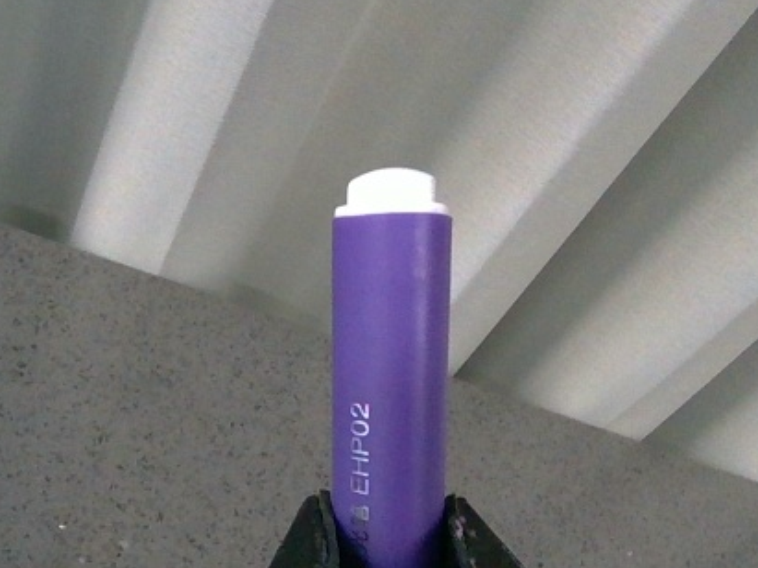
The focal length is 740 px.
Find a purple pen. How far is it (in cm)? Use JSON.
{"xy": [393, 231], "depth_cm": 8.6}
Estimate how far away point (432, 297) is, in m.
0.087
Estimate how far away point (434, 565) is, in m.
0.089
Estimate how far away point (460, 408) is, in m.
0.429
